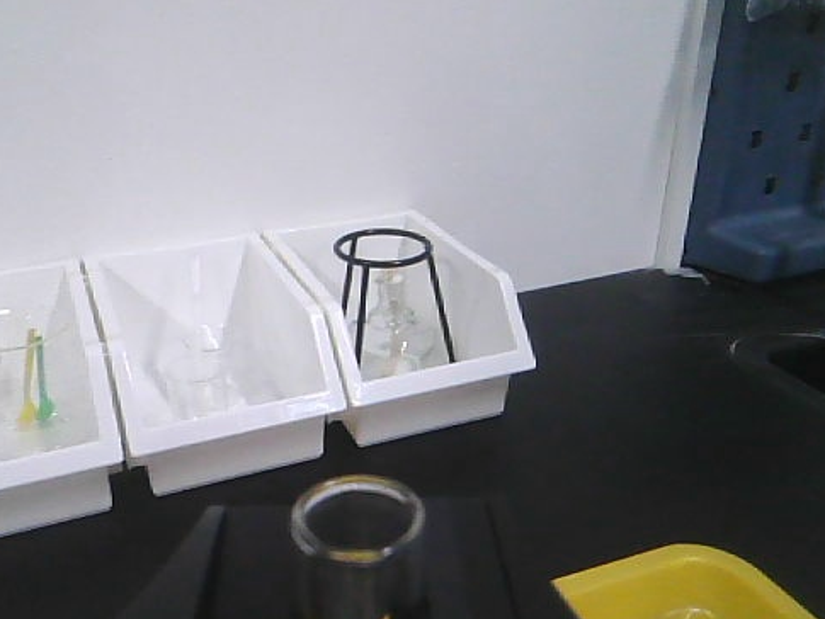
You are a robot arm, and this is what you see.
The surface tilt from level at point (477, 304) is 84 deg.
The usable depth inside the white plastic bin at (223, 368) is 10.5 centimetres.
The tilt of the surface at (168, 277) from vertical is 6 deg.
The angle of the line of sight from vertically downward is 65 deg.
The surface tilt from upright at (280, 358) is 9 deg.
